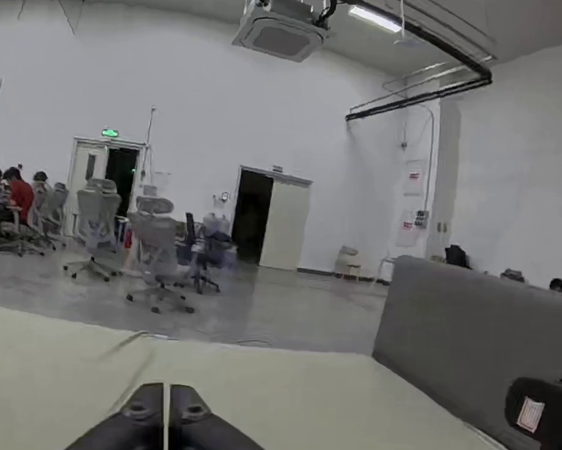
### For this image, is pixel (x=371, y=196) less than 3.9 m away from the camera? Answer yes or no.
no

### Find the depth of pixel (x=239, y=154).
~7.13 m

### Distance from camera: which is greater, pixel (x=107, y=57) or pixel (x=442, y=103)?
pixel (x=442, y=103)

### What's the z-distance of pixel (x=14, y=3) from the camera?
~4.99 m

